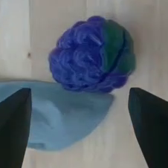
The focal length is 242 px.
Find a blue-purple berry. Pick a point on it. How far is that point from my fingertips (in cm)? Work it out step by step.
Where the fingertips would meet: pixel (82, 100), depth ≈ 11.0 cm
Blue-purple berry: pixel (93, 64), depth ≈ 13.7 cm
Ahead = object depth − fingertip depth = 13.7 − 11.0 = 2.7 cm
Right of the fingertips ≈ 0.9 cm
Down from the fingertips ≈ -1.6 cm
Straight-line distance = √(ahead² + right² + down²) = √(2.7² + 0.9² + (-1.6)²) = 3.3 cm
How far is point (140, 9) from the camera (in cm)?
16.4
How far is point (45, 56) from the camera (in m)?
0.20
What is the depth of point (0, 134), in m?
0.07
